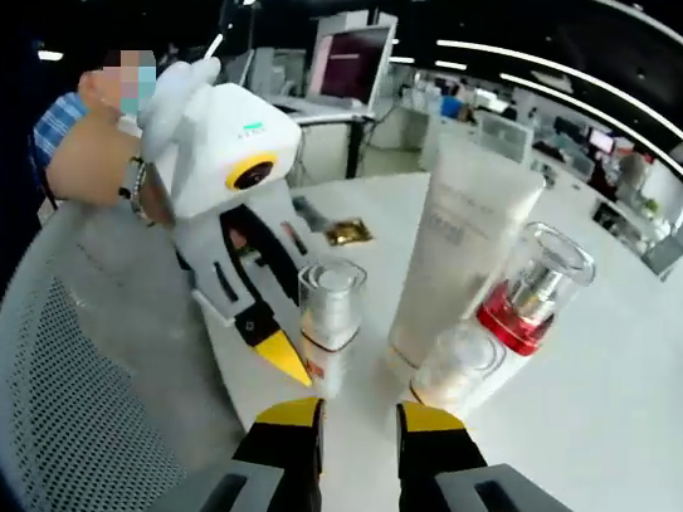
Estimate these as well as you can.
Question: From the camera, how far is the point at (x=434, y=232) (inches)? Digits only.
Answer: 5.4

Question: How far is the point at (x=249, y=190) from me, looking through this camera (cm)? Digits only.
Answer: 16.3

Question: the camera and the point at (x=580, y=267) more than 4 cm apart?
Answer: Yes.

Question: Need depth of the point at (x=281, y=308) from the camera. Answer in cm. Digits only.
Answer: 26.3

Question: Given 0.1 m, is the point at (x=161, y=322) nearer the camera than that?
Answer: No.

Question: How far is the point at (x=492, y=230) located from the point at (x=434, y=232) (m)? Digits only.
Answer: 0.034

